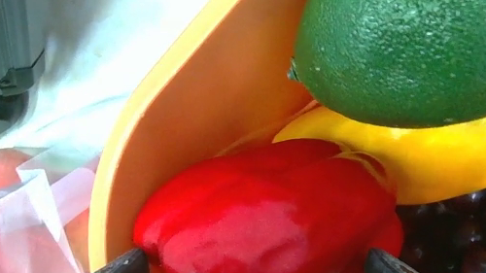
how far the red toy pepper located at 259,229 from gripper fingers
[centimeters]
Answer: Around 2.4 cm, I'd say.
